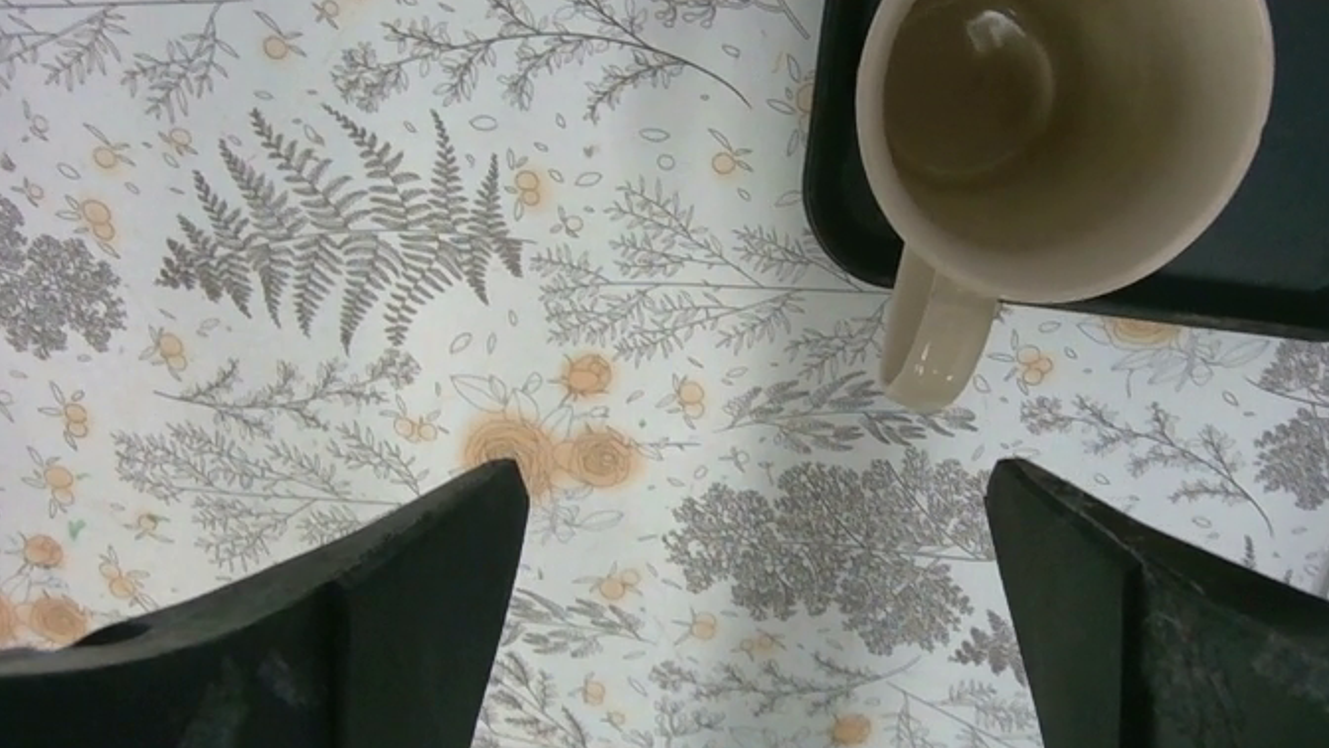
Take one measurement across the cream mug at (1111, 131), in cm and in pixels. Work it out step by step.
Physical size ≈ 8.9 cm
Edge pixels: (862, 157), (1267, 115)
Apparent size = √((1267 - 862)² + (157 - 115)²) = 407 px
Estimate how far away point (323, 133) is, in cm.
33.5
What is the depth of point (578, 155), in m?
0.335
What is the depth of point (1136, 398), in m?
0.361
